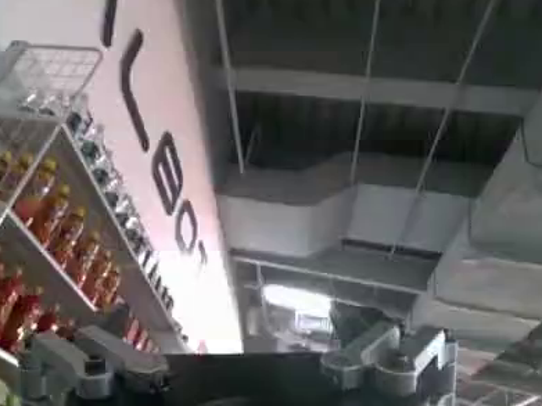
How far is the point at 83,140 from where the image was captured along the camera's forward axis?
0.98 m

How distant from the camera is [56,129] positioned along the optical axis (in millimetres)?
870

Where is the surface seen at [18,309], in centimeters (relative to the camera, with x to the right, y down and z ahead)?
(-51.5, 21.8, 85.9)

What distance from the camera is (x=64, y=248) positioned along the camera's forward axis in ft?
3.14

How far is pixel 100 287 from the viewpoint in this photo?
3.695 feet

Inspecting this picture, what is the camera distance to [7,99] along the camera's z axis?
2.967 ft

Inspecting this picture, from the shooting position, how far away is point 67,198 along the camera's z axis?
38.86 inches

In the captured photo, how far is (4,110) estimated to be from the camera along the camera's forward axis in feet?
2.91

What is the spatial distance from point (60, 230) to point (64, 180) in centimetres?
11.4

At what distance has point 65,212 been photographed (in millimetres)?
1002

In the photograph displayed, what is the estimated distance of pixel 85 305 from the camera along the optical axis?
1036 mm

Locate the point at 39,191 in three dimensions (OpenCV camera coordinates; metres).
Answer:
(-0.473, -0.023, 0.867)

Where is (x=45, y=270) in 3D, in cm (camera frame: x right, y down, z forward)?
(-48.2, 14.5, 90.7)
